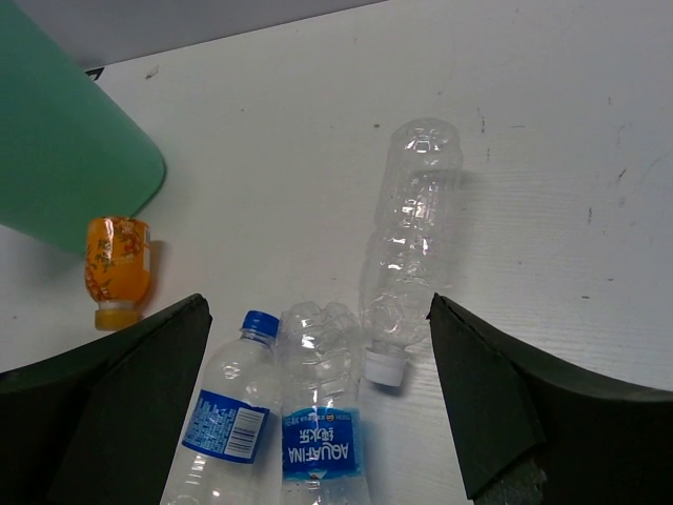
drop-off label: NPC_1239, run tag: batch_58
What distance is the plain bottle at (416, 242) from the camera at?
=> 32.1 cm
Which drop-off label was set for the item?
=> The drop-off label is NPC_1239.
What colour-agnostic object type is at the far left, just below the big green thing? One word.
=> Bottle
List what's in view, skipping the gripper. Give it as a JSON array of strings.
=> ["orange bottle with yellow cap", "clear bottle with blue cap and blue label", "clear bottle with Aquafina label", "clear bottle with white cap and no label", "green object", "white surface"]
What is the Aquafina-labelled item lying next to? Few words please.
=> other clear plastic bottles
